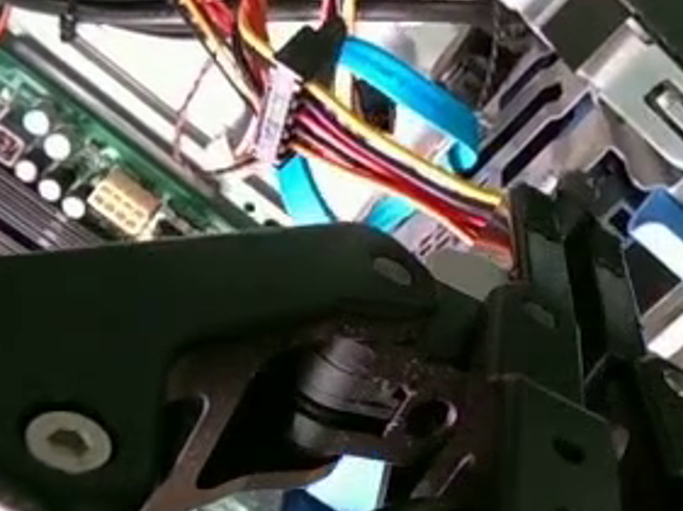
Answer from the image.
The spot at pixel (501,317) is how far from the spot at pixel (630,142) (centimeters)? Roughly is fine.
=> 8 centimeters
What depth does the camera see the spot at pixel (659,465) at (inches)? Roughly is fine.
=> 4 inches
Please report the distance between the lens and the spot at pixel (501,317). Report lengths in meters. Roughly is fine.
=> 0.11 meters
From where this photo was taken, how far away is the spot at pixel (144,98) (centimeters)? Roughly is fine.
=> 34 centimeters
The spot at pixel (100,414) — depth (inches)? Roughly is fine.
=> 3 inches
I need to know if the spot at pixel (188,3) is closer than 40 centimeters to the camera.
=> yes
